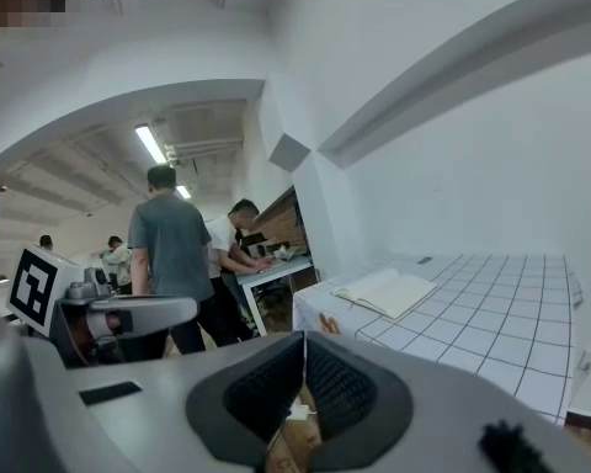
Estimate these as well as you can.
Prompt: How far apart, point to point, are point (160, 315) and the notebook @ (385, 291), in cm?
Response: 58.2 cm.

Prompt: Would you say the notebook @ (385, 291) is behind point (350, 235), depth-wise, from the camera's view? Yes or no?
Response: No.

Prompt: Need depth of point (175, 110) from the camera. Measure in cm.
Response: 219.6 cm.

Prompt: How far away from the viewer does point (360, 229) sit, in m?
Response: 1.168 m.

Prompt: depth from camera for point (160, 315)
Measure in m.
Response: 0.148 m.

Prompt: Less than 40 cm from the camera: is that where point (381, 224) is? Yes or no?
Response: No.

